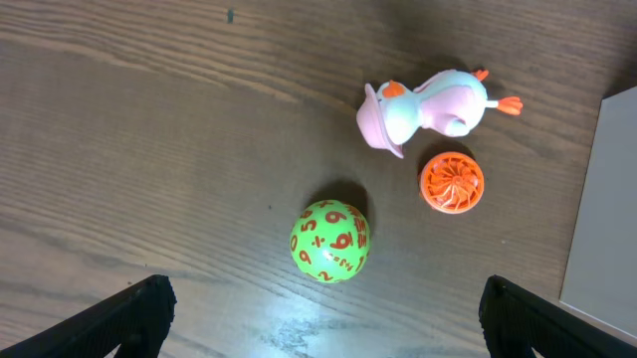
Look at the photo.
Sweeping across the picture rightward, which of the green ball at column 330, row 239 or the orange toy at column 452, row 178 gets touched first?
the green ball
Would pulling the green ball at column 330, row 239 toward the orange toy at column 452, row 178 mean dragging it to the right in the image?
yes
